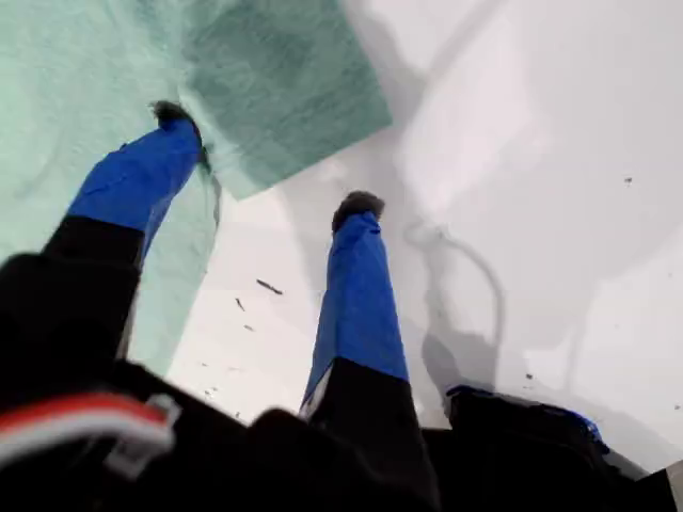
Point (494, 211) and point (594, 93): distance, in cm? 5.5 cm
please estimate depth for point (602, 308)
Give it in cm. 22.2 cm
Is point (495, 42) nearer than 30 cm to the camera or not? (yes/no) yes
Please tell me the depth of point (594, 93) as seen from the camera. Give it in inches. 6.7 in
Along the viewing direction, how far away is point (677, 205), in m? 0.186 m
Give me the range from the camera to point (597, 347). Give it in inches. 9.3 in
